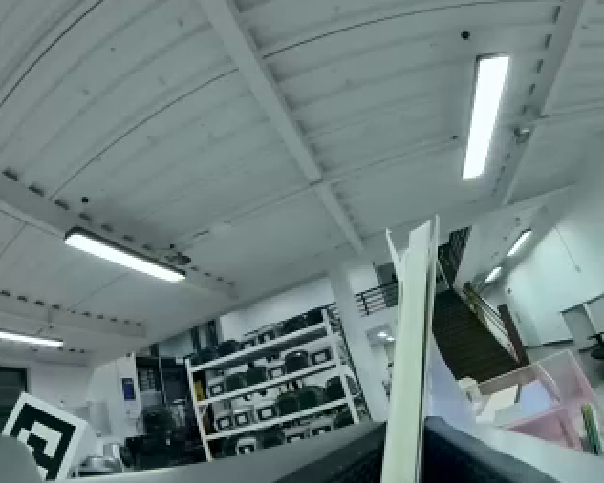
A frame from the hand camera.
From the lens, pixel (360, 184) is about 2.86m away.
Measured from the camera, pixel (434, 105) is 2.05m away.
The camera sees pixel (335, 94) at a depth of 1.94m.
